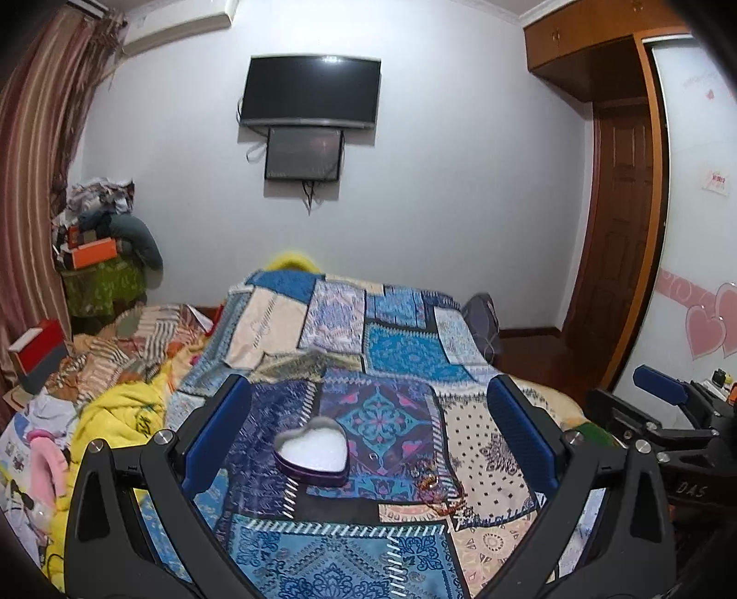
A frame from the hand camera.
- depth order point column 305, row 158 vs point column 447, row 267 - farther: Point column 447, row 267
- distance from camera to point column 242, row 232: 1.44 meters
- d(point column 305, row 158, point column 242, row 232): 0.54 meters
- estimated 3D distance, point column 454, row 371 to point column 447, row 267: 1.14 meters
- nearest to cam (point column 482, row 277|point column 267, row 516): Point column 267, row 516
- farthest of point column 527, row 93 and point column 454, row 371: Point column 527, row 93
